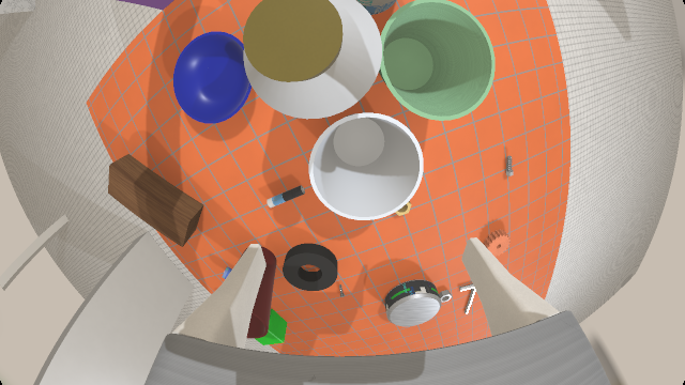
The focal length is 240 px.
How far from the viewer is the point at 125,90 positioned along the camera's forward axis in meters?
0.199

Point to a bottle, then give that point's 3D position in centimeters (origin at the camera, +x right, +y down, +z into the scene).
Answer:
(309, 49), at (-0.9, -4.1, 6.1)

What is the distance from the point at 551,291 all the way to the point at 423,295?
2.578m

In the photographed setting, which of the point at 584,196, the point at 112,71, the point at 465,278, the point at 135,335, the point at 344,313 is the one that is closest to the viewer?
the point at 112,71

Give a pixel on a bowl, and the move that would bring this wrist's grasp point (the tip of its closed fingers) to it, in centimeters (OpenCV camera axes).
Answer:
(212,77), offset (-14.4, -14.7, 8.7)

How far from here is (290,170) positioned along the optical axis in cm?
25.5

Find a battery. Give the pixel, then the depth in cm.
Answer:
(286, 196), 25.7 cm

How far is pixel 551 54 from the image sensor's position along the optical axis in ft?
0.605

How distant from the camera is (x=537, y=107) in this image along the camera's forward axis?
21.8 centimetres

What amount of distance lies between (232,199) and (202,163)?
5.7 cm

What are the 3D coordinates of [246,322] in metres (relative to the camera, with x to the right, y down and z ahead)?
(-0.040, 0.055, 0.087)

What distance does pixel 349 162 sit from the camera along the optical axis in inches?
9.73

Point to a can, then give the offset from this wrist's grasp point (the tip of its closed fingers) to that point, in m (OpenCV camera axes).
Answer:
[412,303], offset (0.086, 0.125, 0.192)

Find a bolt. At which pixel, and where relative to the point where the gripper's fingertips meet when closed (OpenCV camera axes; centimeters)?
(510, 169), offset (19.3, -5.9, 13.2)

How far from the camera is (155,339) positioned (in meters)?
0.955

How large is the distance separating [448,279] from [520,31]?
0.357 metres

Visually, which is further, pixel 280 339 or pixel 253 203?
pixel 280 339

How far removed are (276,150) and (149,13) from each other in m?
1.289

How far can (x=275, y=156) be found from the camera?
24.7cm

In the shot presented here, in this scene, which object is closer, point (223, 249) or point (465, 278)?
point (223, 249)

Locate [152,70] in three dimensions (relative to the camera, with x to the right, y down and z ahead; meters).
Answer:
(-0.218, -0.141, 0.194)

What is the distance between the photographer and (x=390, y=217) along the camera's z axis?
283 mm

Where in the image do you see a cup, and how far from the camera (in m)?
(366, 166), 0.247 m
